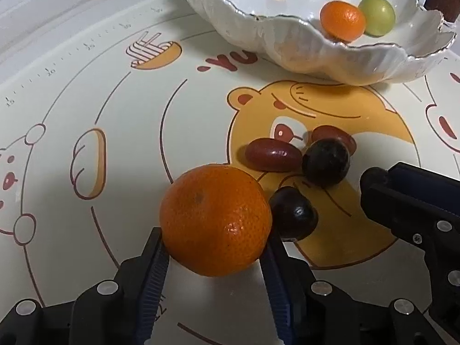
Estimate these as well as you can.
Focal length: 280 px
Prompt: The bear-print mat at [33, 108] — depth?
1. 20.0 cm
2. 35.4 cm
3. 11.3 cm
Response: 1. 20.0 cm

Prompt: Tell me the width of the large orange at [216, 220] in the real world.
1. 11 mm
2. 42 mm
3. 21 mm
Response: 2. 42 mm

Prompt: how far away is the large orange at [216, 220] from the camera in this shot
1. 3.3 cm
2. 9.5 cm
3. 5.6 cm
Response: 2. 9.5 cm

